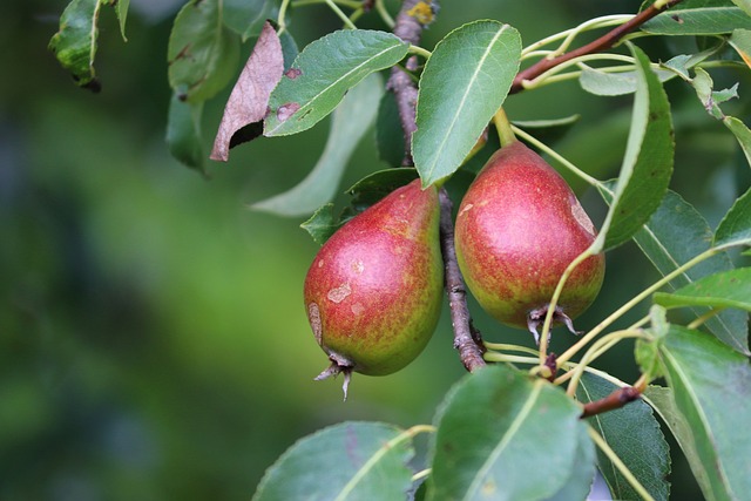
How far back from the lens is the pear @ (379,285)?

That's 55.3 cm.

How far back from the lens is the curled dry leaf @ (250,94)?

That's 58.0 cm.

How far back from the lens is the fruit cluster?

That's 56.1 cm.

